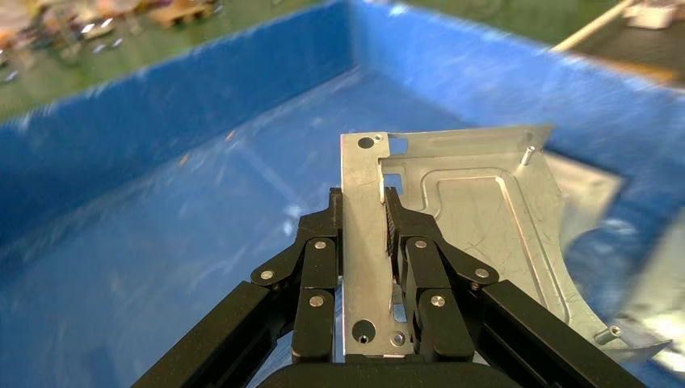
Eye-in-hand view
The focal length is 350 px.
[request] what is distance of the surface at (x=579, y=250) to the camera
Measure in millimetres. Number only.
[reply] 249
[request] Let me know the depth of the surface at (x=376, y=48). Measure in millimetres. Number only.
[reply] 422
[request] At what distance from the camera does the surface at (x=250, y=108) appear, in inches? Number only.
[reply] 15.1
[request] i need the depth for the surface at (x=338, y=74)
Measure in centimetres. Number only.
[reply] 44.9
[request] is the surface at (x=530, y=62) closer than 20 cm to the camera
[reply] no
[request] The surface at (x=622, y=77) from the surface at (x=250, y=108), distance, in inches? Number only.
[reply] 13.1
